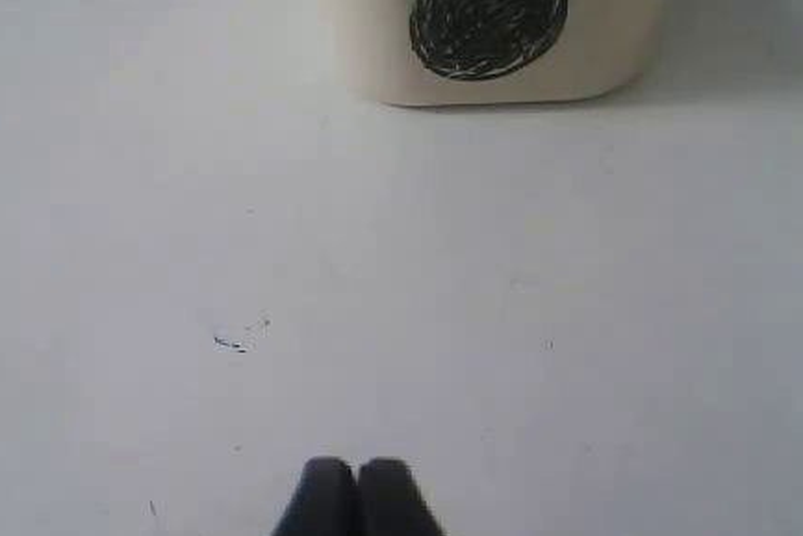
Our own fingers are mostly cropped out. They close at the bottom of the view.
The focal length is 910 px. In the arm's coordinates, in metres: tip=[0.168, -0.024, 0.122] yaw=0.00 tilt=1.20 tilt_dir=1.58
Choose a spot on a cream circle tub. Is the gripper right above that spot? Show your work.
Cream circle tub: at (496, 63)
Spot straight below the gripper: below the picture
Gap right in the picture ~ 0.059 m
Gap up in the picture ~ 0.277 m
Picture right, in the arm's axes = (cos(yaw), sin(yaw)) = (cos(0.00), sin(0.00)) = (1.000, 0.000)
Picture up, in the arm's axes = (-sin(yaw), cos(yaw)) = (0.000, 1.000)
Move = gap right * picture right + gap up * picture up = 0.059 * (1.000, 0.000) + 0.277 * (0.000, 1.000) = (0.059, 0.277) m
New position = tip + move = (0.168, -0.024) + (0.059, 0.277) = (0.227, 0.253) m
Length of the move = sqrt(0.059**2 + 0.277**2) = 0.283 m
Lined up (within 0.02 m)? 0.283 >= 0.02, so no
